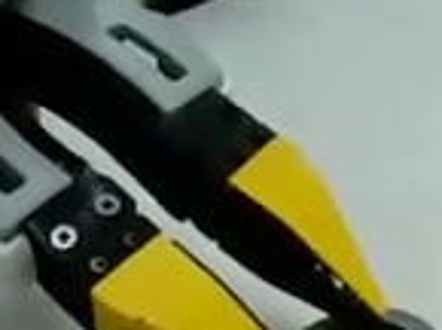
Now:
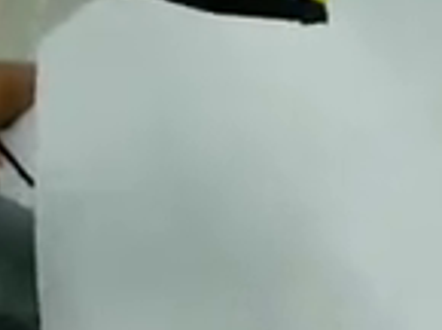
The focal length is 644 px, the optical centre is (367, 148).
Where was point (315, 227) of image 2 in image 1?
hidden
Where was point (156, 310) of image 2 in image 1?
out of view
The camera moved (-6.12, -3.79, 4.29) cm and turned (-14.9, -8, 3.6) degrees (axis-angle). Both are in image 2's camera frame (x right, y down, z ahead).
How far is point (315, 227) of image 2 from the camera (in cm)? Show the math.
Same point in image 1: hidden, so can't triangulate
Depth ~ 21.1 cm
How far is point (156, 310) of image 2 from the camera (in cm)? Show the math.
Same point in image 1: out of view, so can't triangulate
Depth ~ 20.8 cm
